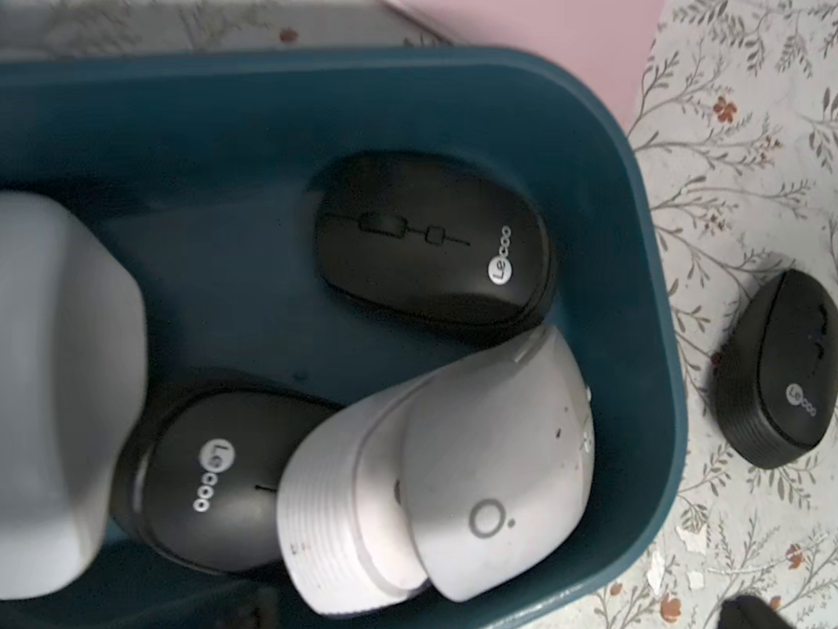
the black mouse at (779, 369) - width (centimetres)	6
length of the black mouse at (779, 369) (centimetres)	9
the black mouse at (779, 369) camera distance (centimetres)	24
